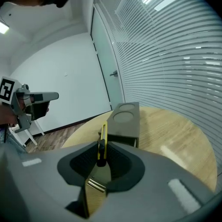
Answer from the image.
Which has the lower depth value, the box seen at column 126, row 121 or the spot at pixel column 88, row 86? the box seen at column 126, row 121
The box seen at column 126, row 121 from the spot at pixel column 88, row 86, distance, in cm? 163.4cm
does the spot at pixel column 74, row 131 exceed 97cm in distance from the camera yep
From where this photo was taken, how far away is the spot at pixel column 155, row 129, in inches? 9.0in
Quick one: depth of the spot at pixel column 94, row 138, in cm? 26.5cm
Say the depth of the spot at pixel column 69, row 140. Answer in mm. 272mm
